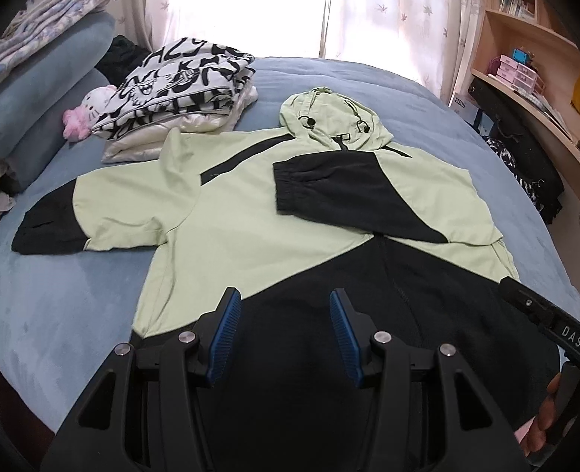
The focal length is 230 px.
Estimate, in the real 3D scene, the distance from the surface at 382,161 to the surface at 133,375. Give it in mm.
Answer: ~443 mm
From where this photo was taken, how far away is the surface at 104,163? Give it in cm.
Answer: ~36.4 cm
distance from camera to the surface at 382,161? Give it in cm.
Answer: ~38.9 cm
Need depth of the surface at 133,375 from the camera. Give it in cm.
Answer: ~5.3 cm
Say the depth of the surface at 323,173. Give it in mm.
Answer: ~357 mm
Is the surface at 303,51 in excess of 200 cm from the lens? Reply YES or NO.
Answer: NO
